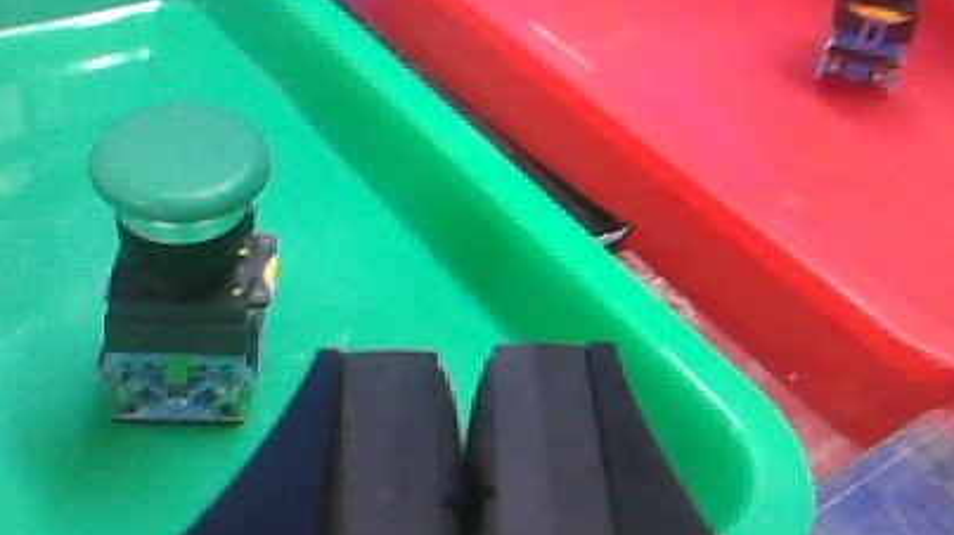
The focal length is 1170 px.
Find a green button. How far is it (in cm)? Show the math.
Location: (183, 169)
Edges: (91, 171), (271, 171)
Apparent span = 271 - 91 = 180 px
True span ~ 3.7 cm
Distance from the camera = focal length * true span / apparent span = 1170 * 3.7 / 180 = 24.1 cm
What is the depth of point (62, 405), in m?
0.28
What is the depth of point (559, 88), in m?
0.37
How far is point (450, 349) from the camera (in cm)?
31.0
